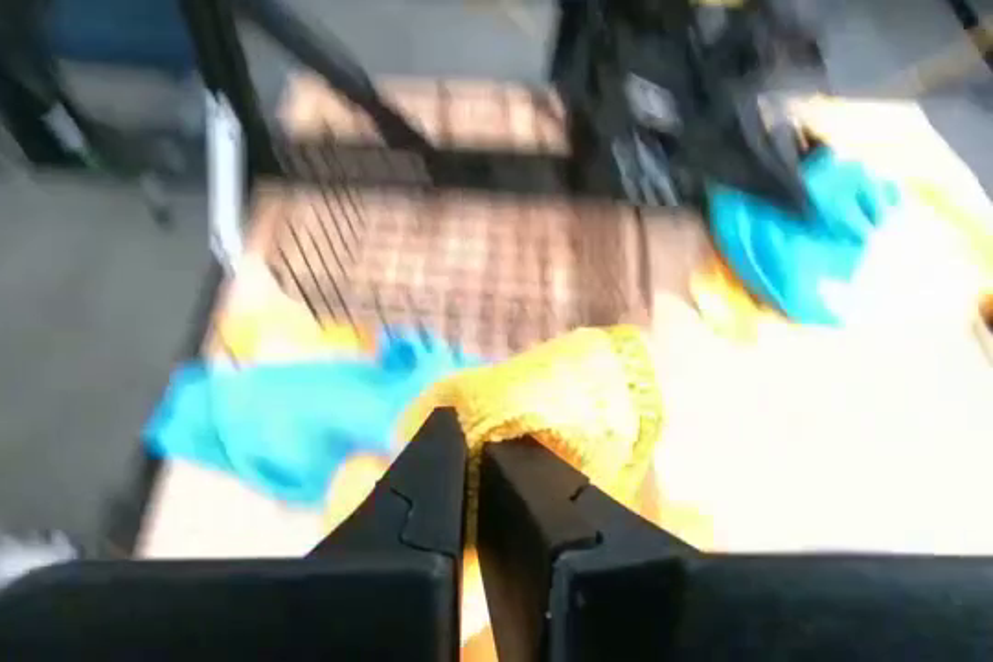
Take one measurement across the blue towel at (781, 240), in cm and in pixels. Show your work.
Actual size ≈ 14.9 cm
Edge pixels: (756, 292), (828, 150)
Apparent size = √((828 − 756)² + (292 − 150)²) = 159 px
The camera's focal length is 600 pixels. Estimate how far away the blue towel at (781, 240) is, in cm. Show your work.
Depth = focal length × actual size / apparent size = 600 × 14.9 / 159 = 56.2 cm
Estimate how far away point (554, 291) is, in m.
0.58
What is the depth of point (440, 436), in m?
0.09
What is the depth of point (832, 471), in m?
0.48
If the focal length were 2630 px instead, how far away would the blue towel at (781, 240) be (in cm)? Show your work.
Depth = focal length × actual size / apparent size = 2630 × 14.9 / 159 = 246.5 cm
